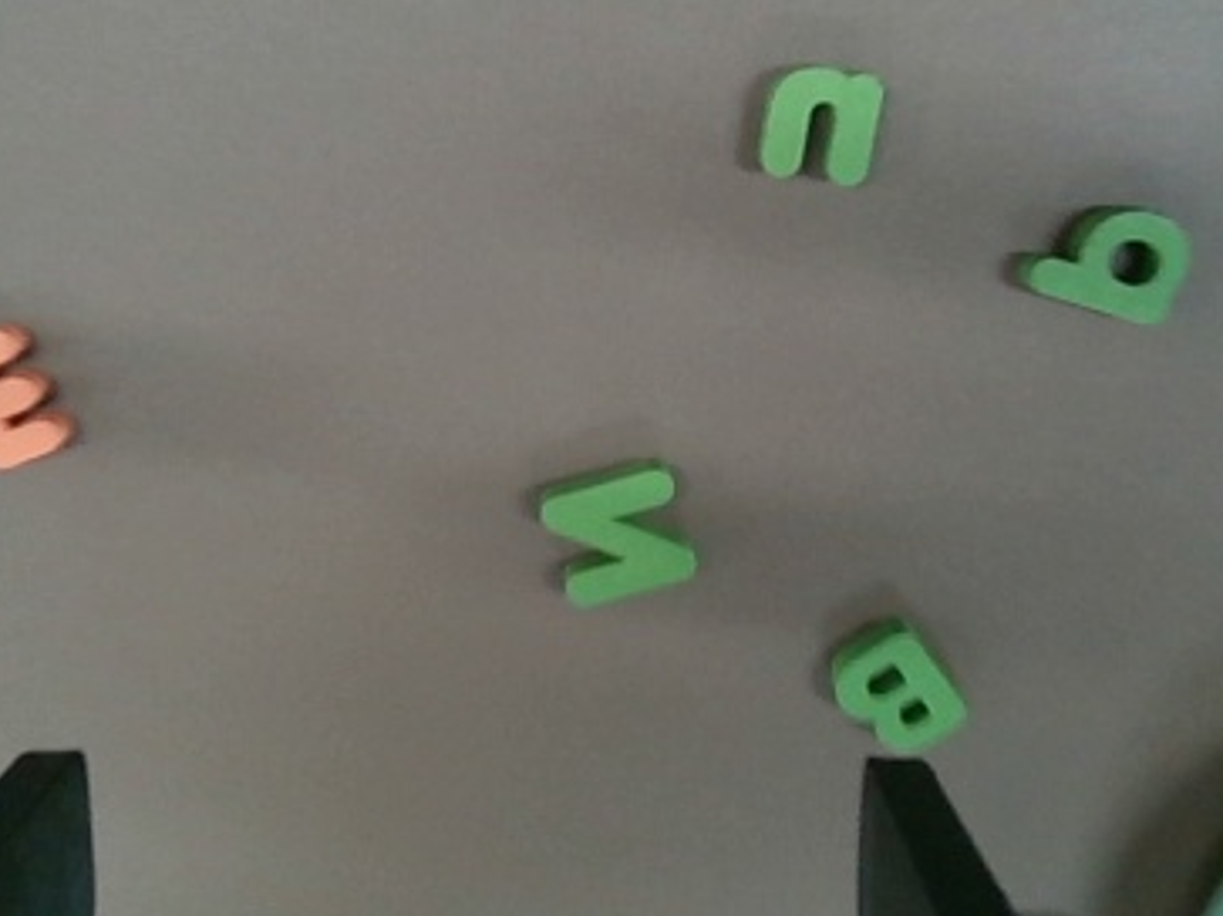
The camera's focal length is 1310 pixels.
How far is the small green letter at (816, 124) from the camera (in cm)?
27.9
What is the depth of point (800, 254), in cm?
29.6
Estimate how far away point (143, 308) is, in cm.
30.1
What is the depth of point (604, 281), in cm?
29.8
